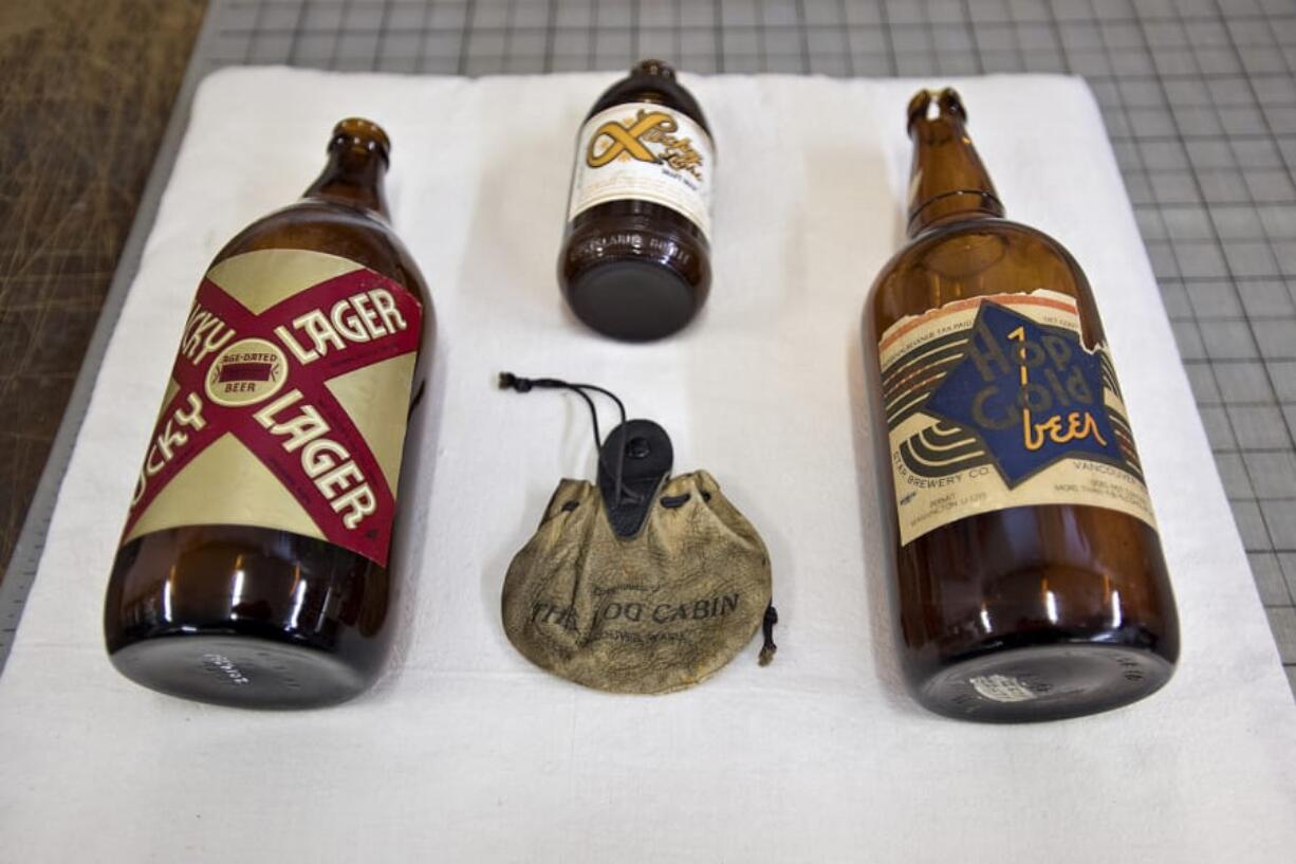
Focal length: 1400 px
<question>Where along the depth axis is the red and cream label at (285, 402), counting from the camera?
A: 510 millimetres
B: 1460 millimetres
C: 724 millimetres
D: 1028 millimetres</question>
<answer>A</answer>
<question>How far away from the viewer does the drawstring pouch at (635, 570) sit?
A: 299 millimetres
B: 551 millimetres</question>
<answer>B</answer>
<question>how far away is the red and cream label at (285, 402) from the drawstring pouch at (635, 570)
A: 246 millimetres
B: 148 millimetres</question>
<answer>B</answer>
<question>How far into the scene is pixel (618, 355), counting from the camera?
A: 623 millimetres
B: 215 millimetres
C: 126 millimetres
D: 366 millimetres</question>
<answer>A</answer>
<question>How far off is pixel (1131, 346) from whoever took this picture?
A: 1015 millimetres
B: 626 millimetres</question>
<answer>B</answer>
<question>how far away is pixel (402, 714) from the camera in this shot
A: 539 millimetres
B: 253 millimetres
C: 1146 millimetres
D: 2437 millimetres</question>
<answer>A</answer>
